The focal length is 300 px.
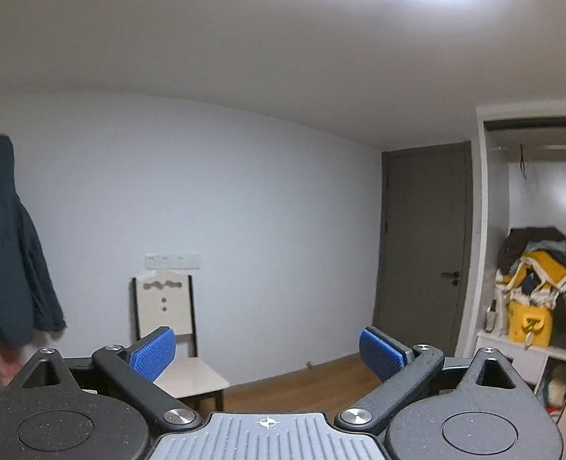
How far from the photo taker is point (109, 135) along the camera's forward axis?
1.507m

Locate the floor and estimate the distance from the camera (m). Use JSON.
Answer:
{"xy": [299, 376], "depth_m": 2.294}

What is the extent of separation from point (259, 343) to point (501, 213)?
192.7cm

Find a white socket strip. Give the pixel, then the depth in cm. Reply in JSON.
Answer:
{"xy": [172, 261], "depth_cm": 173.0}

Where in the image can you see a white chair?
(170, 325)

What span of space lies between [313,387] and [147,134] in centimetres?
213.6

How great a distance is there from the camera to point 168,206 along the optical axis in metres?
1.722

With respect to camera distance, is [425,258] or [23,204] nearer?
[23,204]

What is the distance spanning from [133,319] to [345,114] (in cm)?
193.0

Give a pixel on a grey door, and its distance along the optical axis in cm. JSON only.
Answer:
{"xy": [424, 243], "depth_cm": 234.7}

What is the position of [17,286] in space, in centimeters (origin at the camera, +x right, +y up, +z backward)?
(-120.6, -21.8, -98.2)

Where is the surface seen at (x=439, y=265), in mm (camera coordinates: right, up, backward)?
(1270, -257, -2233)

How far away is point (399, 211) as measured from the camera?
256.5 cm

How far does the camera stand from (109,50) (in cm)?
112.4

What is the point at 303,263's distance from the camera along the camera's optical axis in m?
2.302

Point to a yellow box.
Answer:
(528, 325)

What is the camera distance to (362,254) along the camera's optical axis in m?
2.705

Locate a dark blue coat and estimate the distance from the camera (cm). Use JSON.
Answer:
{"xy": [5, 255], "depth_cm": 92.4}

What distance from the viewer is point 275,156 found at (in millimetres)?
2162

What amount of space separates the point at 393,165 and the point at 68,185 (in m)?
2.540

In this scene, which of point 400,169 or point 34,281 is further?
point 400,169

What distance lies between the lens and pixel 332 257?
8.116ft

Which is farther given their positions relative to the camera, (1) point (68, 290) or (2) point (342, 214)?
(2) point (342, 214)
